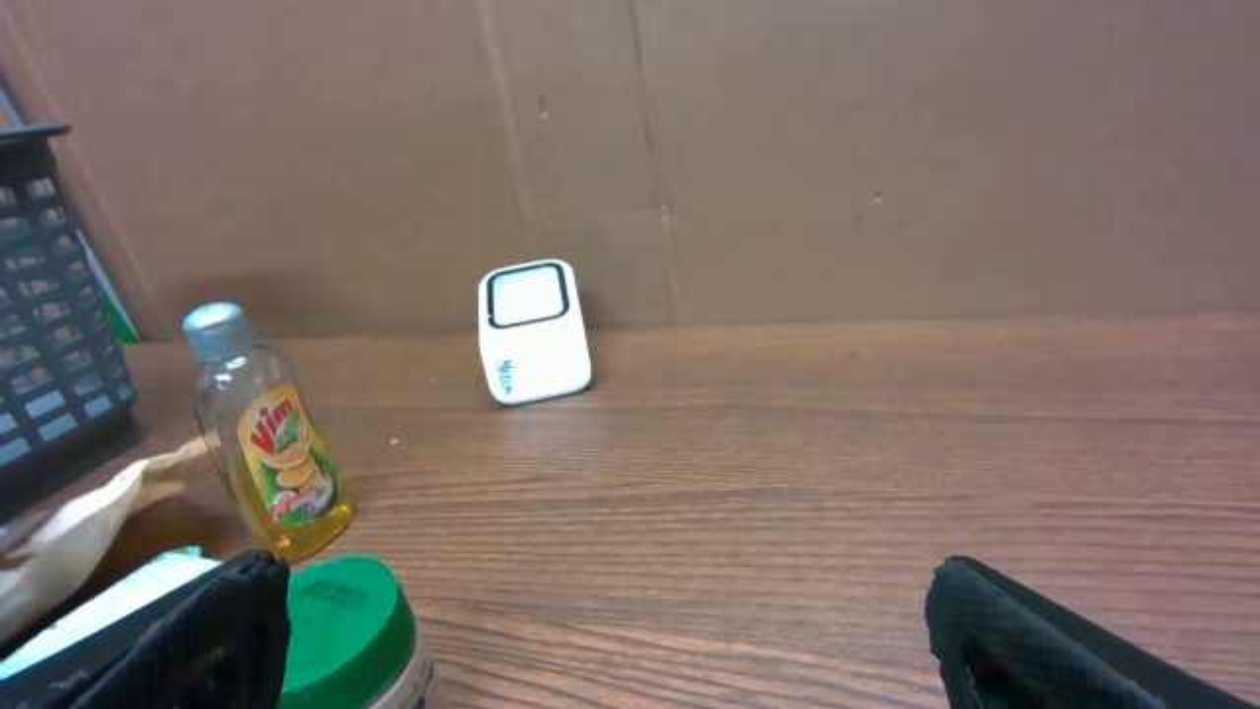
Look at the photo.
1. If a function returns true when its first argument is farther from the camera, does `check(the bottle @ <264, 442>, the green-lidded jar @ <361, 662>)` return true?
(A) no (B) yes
B
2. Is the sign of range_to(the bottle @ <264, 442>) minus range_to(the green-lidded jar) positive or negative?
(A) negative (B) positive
B
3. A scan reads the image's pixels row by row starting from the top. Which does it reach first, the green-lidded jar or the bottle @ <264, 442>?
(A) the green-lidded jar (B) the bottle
B
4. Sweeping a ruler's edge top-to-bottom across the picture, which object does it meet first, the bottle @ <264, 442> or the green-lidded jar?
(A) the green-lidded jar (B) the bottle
B
